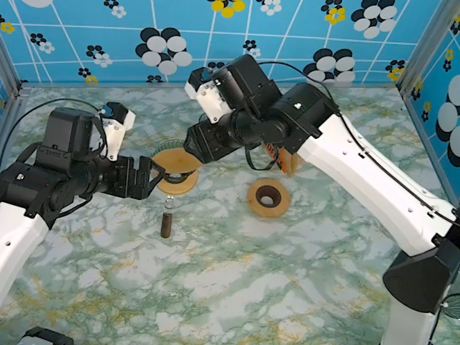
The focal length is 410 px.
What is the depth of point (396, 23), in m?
1.10
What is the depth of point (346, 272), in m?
0.88
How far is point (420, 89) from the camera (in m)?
1.20
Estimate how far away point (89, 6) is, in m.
1.07
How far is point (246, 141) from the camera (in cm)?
61.4
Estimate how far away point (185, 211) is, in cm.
96.8
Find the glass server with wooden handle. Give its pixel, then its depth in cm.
(166, 218), 87.6 cm
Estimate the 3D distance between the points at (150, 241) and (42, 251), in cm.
24.1
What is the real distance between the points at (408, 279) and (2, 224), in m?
0.48
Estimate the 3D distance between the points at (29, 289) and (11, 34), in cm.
66.9
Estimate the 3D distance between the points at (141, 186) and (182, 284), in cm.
33.5
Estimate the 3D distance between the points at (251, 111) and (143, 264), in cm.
48.6
